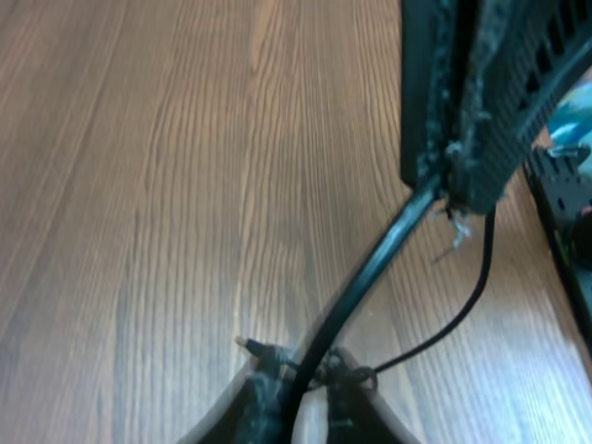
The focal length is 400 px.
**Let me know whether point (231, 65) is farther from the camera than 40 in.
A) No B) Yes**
A)

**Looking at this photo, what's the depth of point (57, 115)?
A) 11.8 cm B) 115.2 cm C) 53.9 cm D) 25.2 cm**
C)

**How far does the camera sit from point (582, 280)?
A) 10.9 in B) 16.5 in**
B)

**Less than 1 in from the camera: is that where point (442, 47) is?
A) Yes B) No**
B)

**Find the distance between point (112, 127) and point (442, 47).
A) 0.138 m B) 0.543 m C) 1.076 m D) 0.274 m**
B)

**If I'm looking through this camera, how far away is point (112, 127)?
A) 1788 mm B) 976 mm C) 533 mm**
C)

